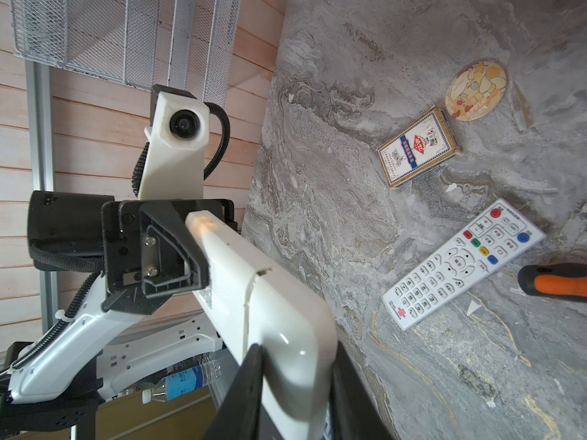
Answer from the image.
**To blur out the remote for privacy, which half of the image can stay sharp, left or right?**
left

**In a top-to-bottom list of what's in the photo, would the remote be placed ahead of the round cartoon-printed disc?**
no

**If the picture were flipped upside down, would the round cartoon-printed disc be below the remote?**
yes

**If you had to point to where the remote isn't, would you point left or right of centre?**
left

